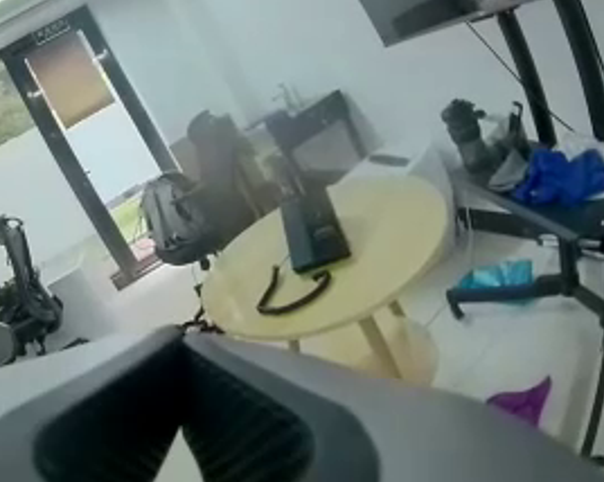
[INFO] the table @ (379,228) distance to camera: 0.71 m
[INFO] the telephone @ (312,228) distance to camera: 0.71 m
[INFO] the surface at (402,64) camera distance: 1.31 m
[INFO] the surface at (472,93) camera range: 1.18 m
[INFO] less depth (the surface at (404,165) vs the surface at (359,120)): the surface at (404,165)
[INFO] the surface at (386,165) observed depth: 1.48 m
